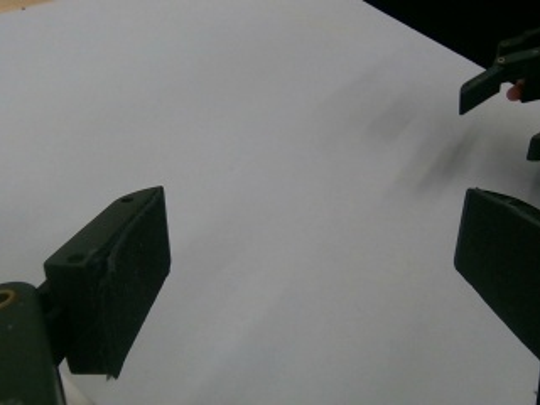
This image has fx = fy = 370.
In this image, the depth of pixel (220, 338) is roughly twenty centimetres.
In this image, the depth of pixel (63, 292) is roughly seven centimetres.
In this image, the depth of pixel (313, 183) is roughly twenty-nine centimetres.
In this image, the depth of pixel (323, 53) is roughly forty-one centimetres.
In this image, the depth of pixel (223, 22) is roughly forty centimetres.
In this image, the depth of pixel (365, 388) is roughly twenty centimetres.
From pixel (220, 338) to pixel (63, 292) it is fifteen centimetres.
